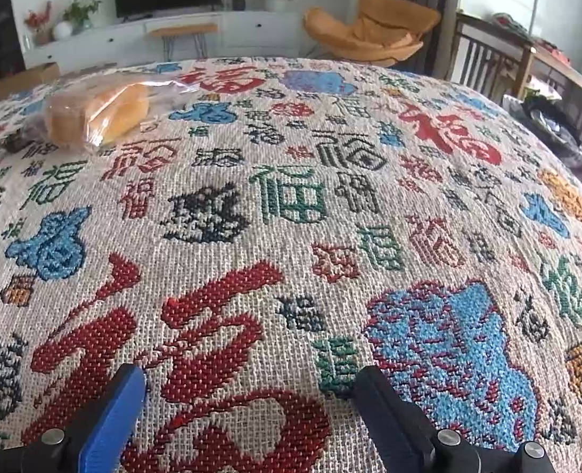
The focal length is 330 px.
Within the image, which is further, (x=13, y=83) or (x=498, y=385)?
(x=13, y=83)

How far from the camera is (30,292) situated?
12.7cm

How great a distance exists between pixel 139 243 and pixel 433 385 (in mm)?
155

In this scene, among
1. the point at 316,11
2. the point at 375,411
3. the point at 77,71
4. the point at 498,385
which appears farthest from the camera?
the point at 77,71

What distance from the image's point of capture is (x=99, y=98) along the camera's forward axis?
0.199 metres

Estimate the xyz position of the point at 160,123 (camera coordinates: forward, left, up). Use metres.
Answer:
(0.261, 0.110, 0.102)

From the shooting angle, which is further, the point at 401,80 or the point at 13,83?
the point at 13,83

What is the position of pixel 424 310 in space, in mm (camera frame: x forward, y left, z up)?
(145, -64, -33)

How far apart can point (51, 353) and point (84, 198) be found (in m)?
0.107

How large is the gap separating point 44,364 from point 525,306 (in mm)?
246

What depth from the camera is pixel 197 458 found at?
0.089 metres

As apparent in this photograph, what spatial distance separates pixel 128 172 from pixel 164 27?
102.59 inches

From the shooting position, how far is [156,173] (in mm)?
199

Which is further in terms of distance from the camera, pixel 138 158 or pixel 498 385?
pixel 138 158

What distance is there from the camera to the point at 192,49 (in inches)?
87.47

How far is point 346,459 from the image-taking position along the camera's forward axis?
0.310 ft

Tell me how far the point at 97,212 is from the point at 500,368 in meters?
0.234

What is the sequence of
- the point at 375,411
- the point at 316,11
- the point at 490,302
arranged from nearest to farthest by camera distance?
the point at 375,411 → the point at 490,302 → the point at 316,11

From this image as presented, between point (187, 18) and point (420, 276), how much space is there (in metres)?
2.701

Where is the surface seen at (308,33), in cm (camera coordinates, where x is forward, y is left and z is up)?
(163.2, -13.8, 116.4)

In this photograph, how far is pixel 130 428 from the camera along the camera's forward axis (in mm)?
79

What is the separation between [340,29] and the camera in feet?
5.682

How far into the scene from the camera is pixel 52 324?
0.117 m
